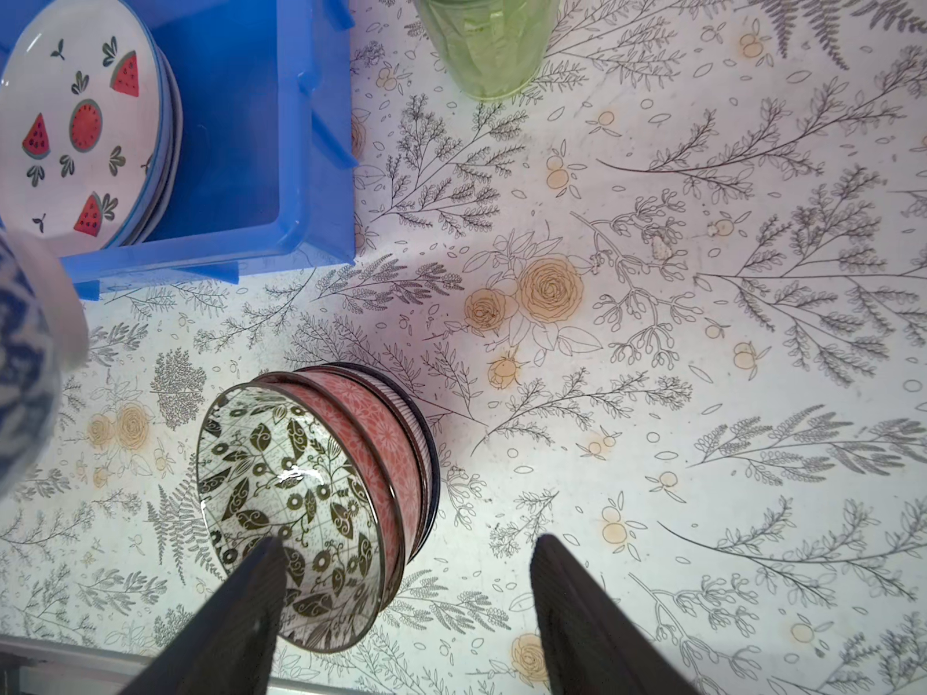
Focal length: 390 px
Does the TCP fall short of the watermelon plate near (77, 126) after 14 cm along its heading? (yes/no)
Yes
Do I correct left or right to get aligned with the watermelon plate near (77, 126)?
Left
